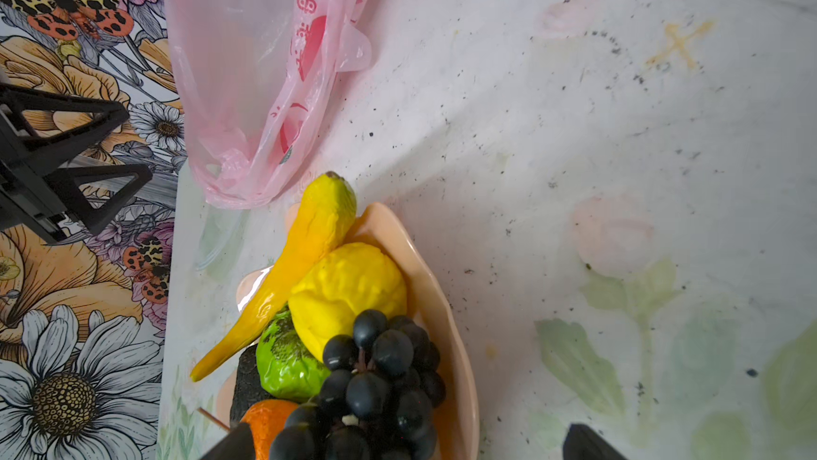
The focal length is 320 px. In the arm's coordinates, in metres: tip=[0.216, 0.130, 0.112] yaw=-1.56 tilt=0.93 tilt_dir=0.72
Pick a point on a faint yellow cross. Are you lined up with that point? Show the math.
Faint yellow cross: at (678, 45)
Spot straight below the gripper: (472, 416)
Error right in the image ~ 0.081 m
Error up in the image ~ 0.155 m
Image right, in the arm's axes = (cos(yaw), sin(yaw)) = (cos(-1.56), sin(-1.56)) = (0.011, -1.000)
Image up, in the arm's axes = (-sin(yaw), cos(yaw)) = (1.000, 0.011)
Move = error right * image right + error up * image up = 0.081 * (0.011, -1.000) + 0.155 * (1.000, 0.011) = (0.156, -0.079) m
New position = tip + move = (0.216, 0.130) + (0.156, -0.079) = (0.372, 0.051) m
Distance to move = sqrt(0.156**2 + (-0.079)**2) = 0.175 m
Lined up (within 0.02 m)? 0.175 >= 0.02, so no
